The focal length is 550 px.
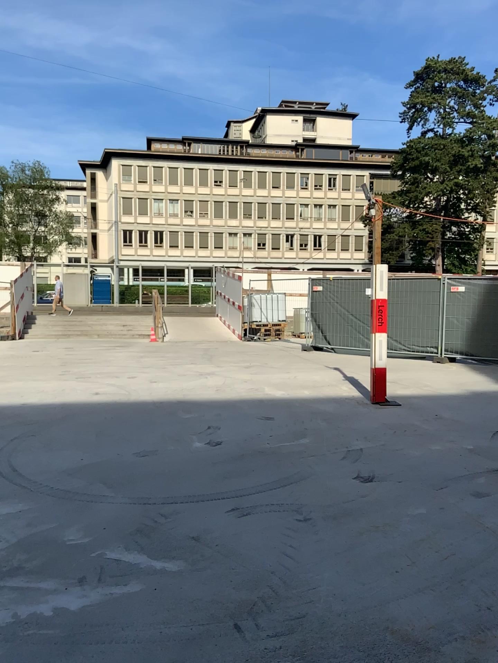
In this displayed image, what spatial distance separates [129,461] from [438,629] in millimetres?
3005

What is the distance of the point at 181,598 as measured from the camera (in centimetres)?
285

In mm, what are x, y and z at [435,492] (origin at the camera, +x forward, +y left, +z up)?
(4348, -1482, -1326)

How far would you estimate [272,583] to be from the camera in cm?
302

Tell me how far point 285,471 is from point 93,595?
7.29ft

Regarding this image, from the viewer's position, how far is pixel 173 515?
3.89m

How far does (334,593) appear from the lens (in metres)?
2.91

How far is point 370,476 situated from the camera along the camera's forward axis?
468cm

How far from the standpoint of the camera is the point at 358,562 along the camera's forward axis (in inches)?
128

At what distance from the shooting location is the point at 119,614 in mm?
2701

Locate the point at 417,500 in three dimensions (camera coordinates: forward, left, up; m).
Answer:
(4.20, -1.29, -1.34)

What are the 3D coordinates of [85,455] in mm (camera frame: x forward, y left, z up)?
(4961, 1462, -1186)

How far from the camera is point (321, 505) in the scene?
4105mm

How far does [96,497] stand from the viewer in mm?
4168
